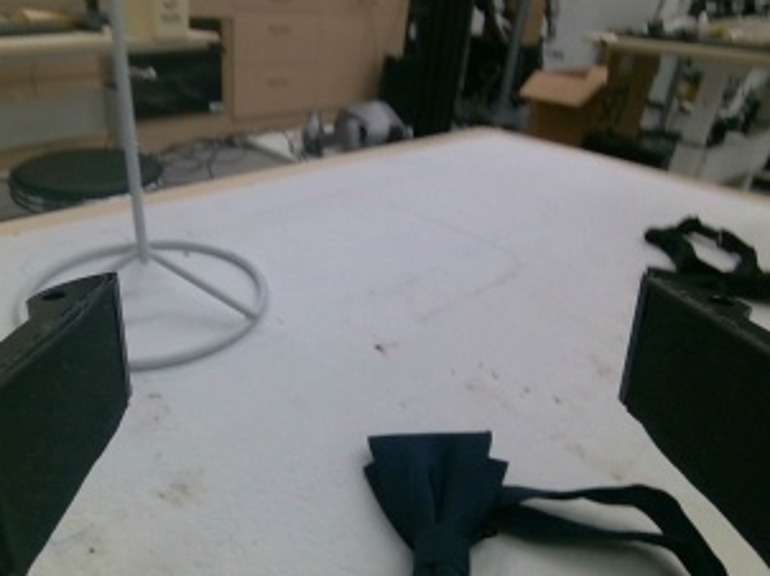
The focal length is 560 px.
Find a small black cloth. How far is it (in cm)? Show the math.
Position in the image: (432, 472)
Endpoints: (381, 503), (676, 503)
Apparent size = 676 - 381 = 295 px
Real size ≈ 10.7 cm
Depth = focal length × real size / apparent size = 560 × 10.7 / 295 = 20.3 cm
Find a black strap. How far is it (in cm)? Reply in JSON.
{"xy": [748, 281], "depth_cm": 35.9}
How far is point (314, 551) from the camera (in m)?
0.19
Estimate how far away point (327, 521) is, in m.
0.20
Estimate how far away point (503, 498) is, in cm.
20.0
